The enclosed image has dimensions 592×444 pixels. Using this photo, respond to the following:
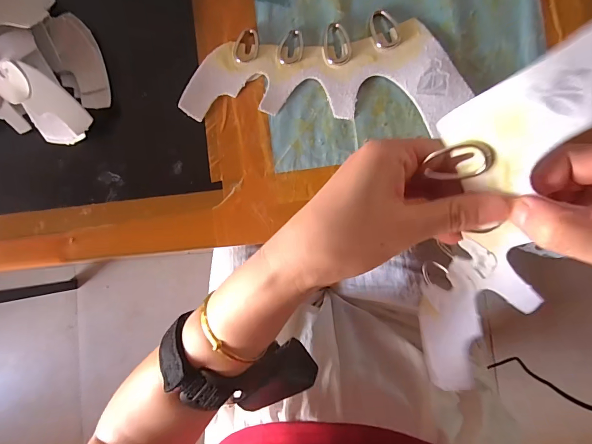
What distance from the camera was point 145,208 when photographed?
0.279 metres

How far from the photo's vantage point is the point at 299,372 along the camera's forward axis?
0.852 feet

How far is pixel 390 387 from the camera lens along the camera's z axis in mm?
346

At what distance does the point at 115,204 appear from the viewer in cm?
28.1

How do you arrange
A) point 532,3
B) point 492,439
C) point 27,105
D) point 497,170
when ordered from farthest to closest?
point 492,439
point 27,105
point 532,3
point 497,170

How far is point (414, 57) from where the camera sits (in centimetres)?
25.3

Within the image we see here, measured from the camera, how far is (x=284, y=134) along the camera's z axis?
0.879 feet

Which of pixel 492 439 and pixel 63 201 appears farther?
pixel 492 439

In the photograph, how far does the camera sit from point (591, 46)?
14.3cm

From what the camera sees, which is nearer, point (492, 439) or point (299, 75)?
point (299, 75)

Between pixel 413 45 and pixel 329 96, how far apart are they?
7.0cm

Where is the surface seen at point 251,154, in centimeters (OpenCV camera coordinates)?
(-3.4, -5.2, 27.0)

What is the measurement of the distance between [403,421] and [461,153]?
0.260m

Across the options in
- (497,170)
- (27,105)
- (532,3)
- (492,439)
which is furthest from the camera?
(492,439)

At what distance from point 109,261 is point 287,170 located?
0.985 metres

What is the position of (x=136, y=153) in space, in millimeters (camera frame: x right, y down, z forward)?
(-129, -56, 283)

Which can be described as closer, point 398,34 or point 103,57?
point 398,34

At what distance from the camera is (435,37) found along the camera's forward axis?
10.07 inches

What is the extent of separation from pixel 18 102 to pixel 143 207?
0.126 m

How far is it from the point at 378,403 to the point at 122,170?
310 mm

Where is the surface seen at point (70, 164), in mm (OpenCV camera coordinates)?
(-186, -48, 288)

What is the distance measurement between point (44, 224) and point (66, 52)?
0.139 metres

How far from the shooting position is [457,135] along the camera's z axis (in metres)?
0.179
